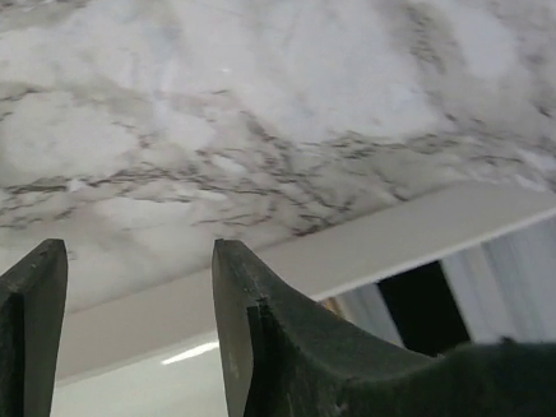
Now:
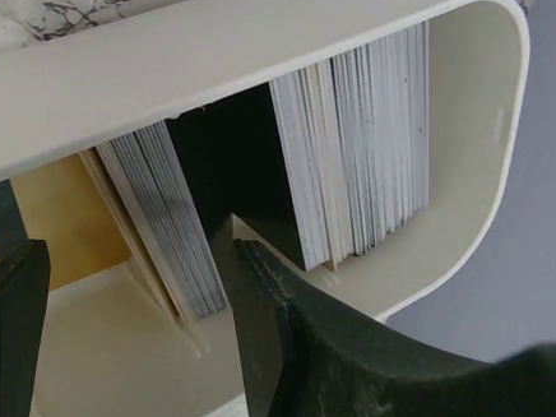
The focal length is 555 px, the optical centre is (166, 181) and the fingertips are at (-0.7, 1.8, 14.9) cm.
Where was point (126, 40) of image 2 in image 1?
[348, 233]
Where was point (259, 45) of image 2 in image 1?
[430, 240]
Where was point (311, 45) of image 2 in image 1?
[465, 234]
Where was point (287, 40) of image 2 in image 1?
[448, 236]
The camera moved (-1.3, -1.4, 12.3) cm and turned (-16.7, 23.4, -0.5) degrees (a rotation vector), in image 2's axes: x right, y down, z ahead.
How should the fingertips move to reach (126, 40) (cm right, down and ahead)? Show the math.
Match in image 1: (348, 233)
Lens distortion: small, but the shift is too small to rely on once the turn is undone
Depth ≈ 16.0 cm
Right of the camera = (x - centre x) × depth / focal length = (126 - 166) × 16.0 / 555 = -1.2 cm
Down from the camera = (y - centre y) × depth / focal length = (40 - 181) × 16.0 / 555 = -4.1 cm
Offset = (right, down, depth) - fingertips = (-1.2, -4.1, 16.0) - (-0.7, 1.8, 14.9) = (-0.5, -5.9, 1.1) cm
Between the fingers? no
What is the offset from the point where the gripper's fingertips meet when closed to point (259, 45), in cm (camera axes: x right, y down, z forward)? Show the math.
Match in image 1: (430, 240)
Lens distortion: small
With the camera's turn undone = (430, 240) rotated by (16.7, -23.4, 0.5) degrees = (186, 78)
Shift in x = 186 - 259 = -73 px
Pixels from centre = 186 - 166 = 20 px
Depth = (focal length × move right - pixels from centre × move ahead) / shift = (555 × (-1.3) - 20 × 12.3) / (-73) = (-721.5 - 246) / (-73) = -967.5 / (-73) = 13.3 cm
Right of the camera = (x - centre x) × depth / focal length = (259 - 166) × 13.3 / 555 = 2.2 cm
Down from the camera = (y - centre y) × depth / focal length = (45 - 181) × 13.3 / 555 = -3.3 cm
Offset = (right, down, depth) - fingertips = (2.2, -3.3, 13.3) - (-0.7, 1.8, 14.9) = (2.9, -5.1, -1.6) cm
Between the fingers? no
